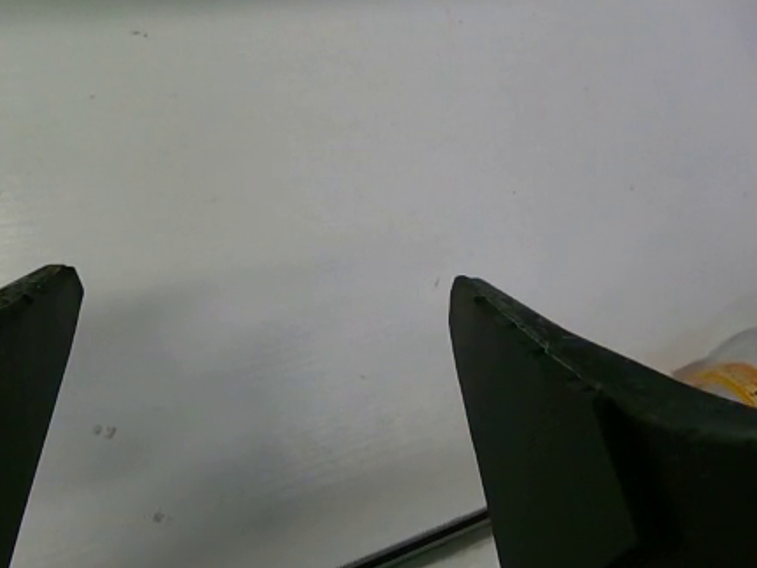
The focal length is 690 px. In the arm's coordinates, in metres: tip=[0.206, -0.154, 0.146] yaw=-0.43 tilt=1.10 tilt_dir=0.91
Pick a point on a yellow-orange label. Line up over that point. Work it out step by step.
Yellow-orange label: pixel (740, 381)
Spot straight below the gripper: (129, 305)
Offset right in the image ≈ 0.304 m
Offset up in the image ≈ -0.033 m
Image right, in the arm's axes = (cos(yaw), sin(yaw)) = (cos(-0.43), sin(-0.43)) = (0.909, -0.417)
Image up, in the arm's axes = (-sin(yaw), cos(yaw)) = (0.417, 0.909)
Move = offset right × image right + offset up × image up = 0.304 × (0.909, -0.417) + (-0.033) × (0.417, 0.909) = (0.263, -0.157) m
New position = tip + move = (0.206, -0.154) + (0.263, -0.157) = (0.469, -0.311) m
Distance to move = √(0.263² + (-0.157)²) = 0.306 m
Lined up already (within 0.02 m)? 0.306 ≥ 0.02, so no
